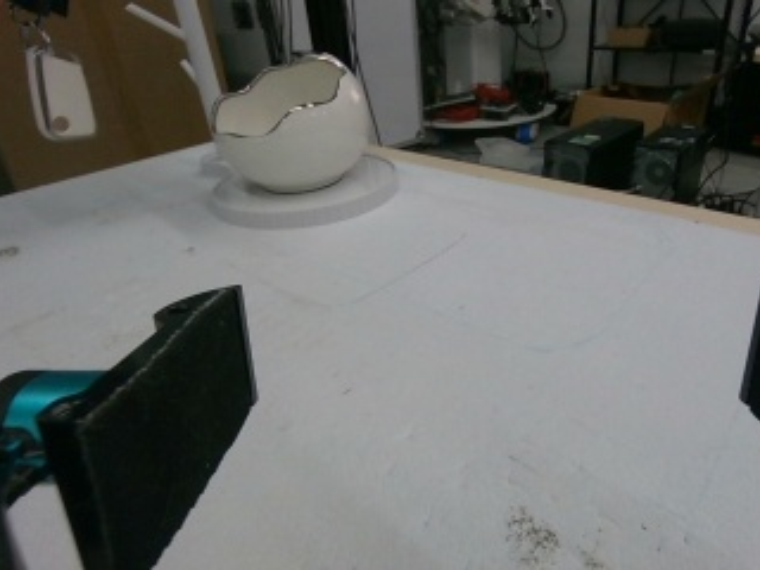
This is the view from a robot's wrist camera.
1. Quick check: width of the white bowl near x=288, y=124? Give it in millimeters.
127 millimeters
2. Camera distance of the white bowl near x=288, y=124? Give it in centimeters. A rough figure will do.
39 centimeters
